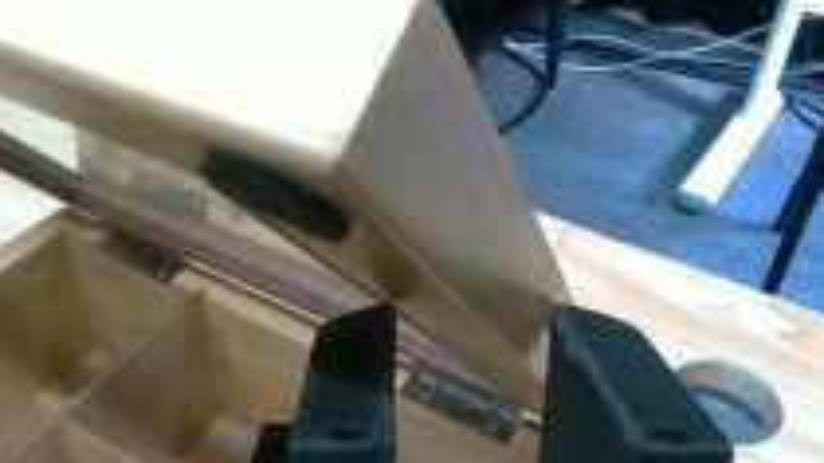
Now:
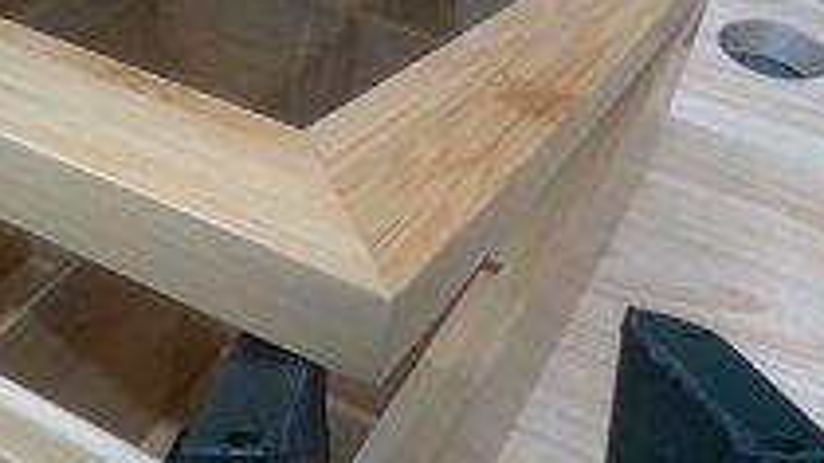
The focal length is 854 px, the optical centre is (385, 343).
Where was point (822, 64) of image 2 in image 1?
[775, 417]
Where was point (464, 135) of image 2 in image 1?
out of view
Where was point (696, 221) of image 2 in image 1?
out of view
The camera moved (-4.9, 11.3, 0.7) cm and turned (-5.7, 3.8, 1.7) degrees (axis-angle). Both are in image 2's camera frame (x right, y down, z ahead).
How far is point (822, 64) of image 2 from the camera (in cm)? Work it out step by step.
Same point in image 1: (775, 417)
Lens distortion: small
Without the rotation = (775, 417) rotated by (5.7, -3.8, -1.7) degrees = (708, 321)
Parallax in y = 321 − 64 = 257 px
Pixels from centre = 321 − 343 = -22 px
Depth = (focal length × move down − pixels from centre × move ahead) ÷ parallax = (854 × 11.3 − (-22) × 0.7) ÷ 257 = (9650.2 − (-15.4)) ÷ 257 = 9665.6 ÷ 257 = 37.6 cm
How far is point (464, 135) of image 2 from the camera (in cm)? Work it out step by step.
Same point in image 1: out of view, so can't triangulate
Depth by eye ≈ 12.7 cm
